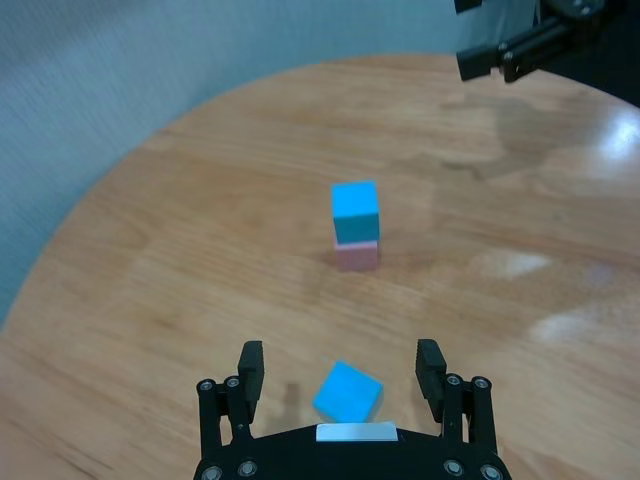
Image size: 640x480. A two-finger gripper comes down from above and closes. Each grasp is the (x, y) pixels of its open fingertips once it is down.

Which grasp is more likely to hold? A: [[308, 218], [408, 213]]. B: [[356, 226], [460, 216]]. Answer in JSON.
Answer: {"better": "A", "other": "finger_hits_object"}

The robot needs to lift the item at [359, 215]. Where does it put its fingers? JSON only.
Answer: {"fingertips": [[322, 232], [394, 225]]}

